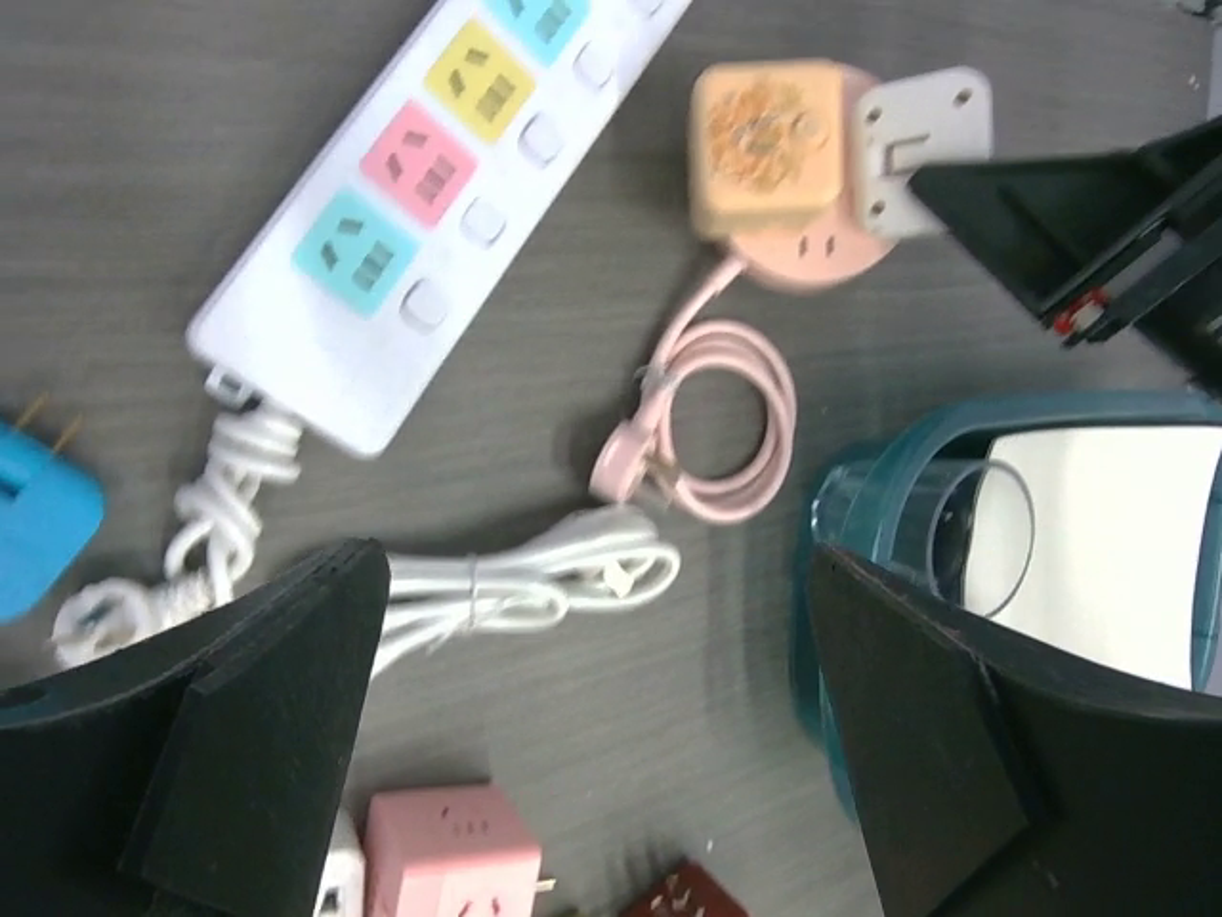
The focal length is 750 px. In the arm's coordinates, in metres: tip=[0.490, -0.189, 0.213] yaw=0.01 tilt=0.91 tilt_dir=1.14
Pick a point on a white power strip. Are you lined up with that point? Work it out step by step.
White power strip: pixel (363, 281)
Going straight down, the gripper lands at: (381, 472)
Offset right in the image ≈ -0.012 m
Offset up in the image ≈ 0.073 m
Image right, in the arm's axes = (cos(yaw), sin(yaw)) = (cos(0.01), sin(0.01)) = (1.000, 0.010)
Image up, in the arm's axes = (-sin(yaw), cos(yaw)) = (-0.010, 1.000)
Move = offset right * image right + offset up * image up = -0.012 * (1.000, 0.010) + 0.073 * (-0.010, 1.000) = (-0.013, 0.073) m
Target = tip + move = (0.490, -0.189) + (-0.013, 0.073) = (0.477, -0.116) m
Length of the move = sqrt((-0.013)^2 + 0.073^2) = 0.074 m
Lined up (within 0.02 m)? 0.074 >= 0.02, so no
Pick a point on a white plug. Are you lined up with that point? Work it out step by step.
White plug: pixel (340, 889)
Going straight down, the gripper lands at: (381, 472)
Offset right in the image ≈ -0.027 m
Offset up in the image ≈ -0.167 m
Image right, in the arm's axes = (cos(yaw), sin(yaw)) = (cos(0.01), sin(0.01)) = (1.000, 0.010)
Image up, in the arm's axes = (-sin(yaw), cos(yaw)) = (-0.010, 1.000)
Move = offset right * image right + offset up * image up = -0.027 * (1.000, 0.010) + (-0.167) * (-0.010, 1.000) = (-0.025, -0.167) m
Target = tip + move = (0.490, -0.189) + (-0.025, -0.167) = (0.465, -0.356) m
Length of the move = sqrt((-0.025)^2 + (-0.167)^2) = 0.169 m
Lined up (within 0.02 m)? 0.169 >= 0.02, so no
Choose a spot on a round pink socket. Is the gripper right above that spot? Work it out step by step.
Round pink socket: pixel (816, 256)
Going straight down, the gripper lands at: (381, 472)
Offset right in the image ≈ 0.188 m
Offset up in the image ≈ 0.096 m
Image right, in the arm's axes = (cos(yaw), sin(yaw)) = (cos(0.01), sin(0.01)) = (1.000, 0.010)
Image up, in the arm's axes = (-sin(yaw), cos(yaw)) = (-0.010, 1.000)
Move = offset right * image right + offset up * image up = 0.188 * (1.000, 0.010) + 0.096 * (-0.010, 1.000) = (0.187, 0.098) m
Target = tip + move = (0.490, -0.189) + (0.187, 0.098) = (0.677, -0.091) m
Length of the move = sqrt(0.187^2 + 0.098^2) = 0.211 m
Lined up (within 0.02 m)? 0.211 >= 0.02, so no
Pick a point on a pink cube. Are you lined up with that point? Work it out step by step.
Pink cube: pixel (451, 851)
Going straight down, the gripper lands at: (381, 472)
Offset right in the image ≈ 0.013 m
Offset up in the image ≈ -0.149 m
Image right, in the arm's axes = (cos(yaw), sin(yaw)) = (cos(0.01), sin(0.01)) = (1.000, 0.010)
Image up, in the arm's axes = (-sin(yaw), cos(yaw)) = (-0.010, 1.000)
Move = offset right * image right + offset up * image up = 0.013 * (1.000, 0.010) + (-0.149) * (-0.010, 1.000) = (0.014, -0.149) m
Target = tip + move = (0.490, -0.189) + (0.014, -0.149) = (0.504, -0.338) m
Length of the move = sqrt(0.014^2 + (-0.149)^2) = 0.150 m
Lined up (within 0.02 m)? 0.150 >= 0.02, so no
